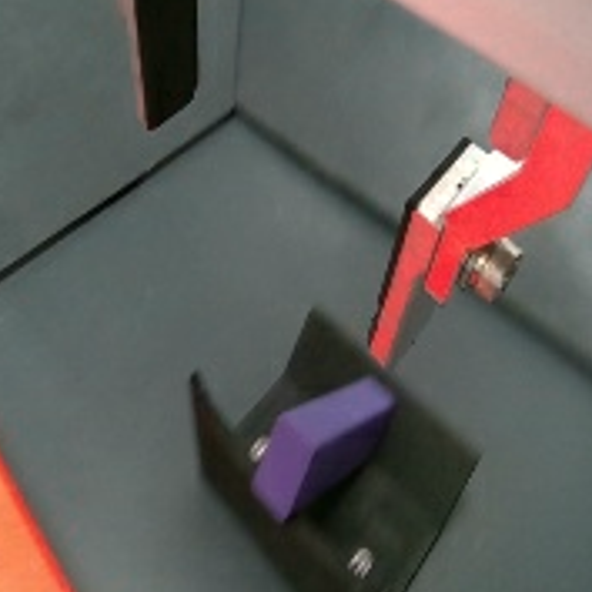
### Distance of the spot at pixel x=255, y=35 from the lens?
I'd say 516mm.

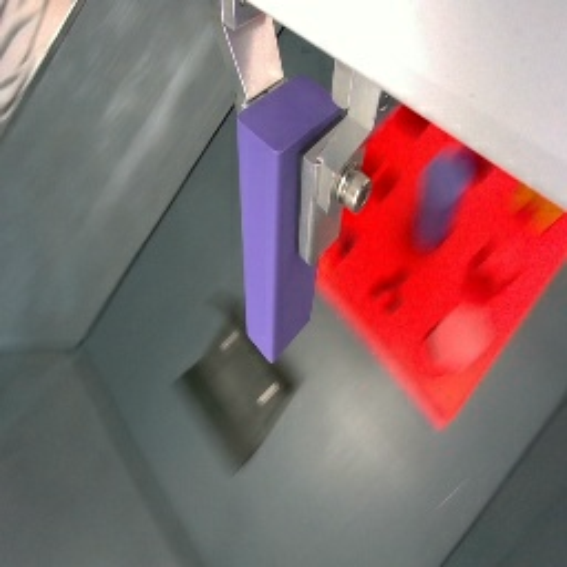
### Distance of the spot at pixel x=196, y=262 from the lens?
I'd say 508mm.

